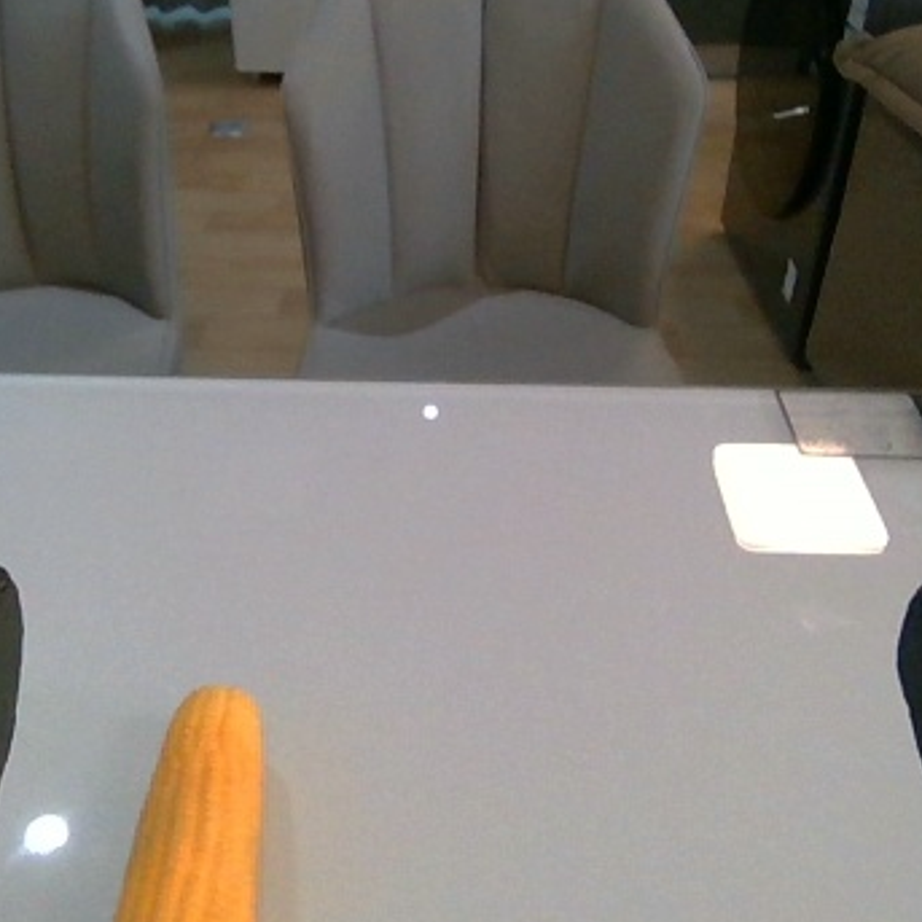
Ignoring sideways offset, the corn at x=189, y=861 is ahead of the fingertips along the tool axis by 168 millimeters.
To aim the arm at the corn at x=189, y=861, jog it 74 millimeters to the left and 274 millimeters down.
